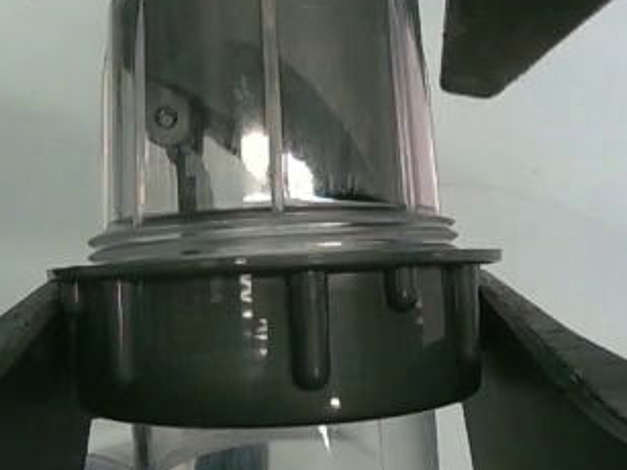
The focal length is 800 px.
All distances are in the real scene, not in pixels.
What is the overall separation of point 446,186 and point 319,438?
45.5 centimetres

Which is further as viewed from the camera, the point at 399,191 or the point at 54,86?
the point at 54,86

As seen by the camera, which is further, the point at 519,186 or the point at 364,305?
the point at 519,186

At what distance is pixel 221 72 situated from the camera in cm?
11.7

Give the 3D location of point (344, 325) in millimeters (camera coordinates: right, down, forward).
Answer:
(4, 12, 109)

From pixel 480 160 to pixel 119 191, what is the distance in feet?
1.615

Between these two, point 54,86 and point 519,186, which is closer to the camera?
point 54,86

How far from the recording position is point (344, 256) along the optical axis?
0.108m

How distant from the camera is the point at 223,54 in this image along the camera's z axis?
0.384 ft

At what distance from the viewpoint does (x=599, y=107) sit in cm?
72.0

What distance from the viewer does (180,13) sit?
11.9 centimetres

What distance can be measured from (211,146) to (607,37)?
72.2 cm

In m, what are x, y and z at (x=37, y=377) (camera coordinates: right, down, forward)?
(-0.037, 0.019, 0.107)

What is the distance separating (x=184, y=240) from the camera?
113 millimetres

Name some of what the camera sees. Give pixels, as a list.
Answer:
- clear pipe (266, 88)

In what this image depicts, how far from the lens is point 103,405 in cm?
11.4

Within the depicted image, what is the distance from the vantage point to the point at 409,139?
12.5 cm
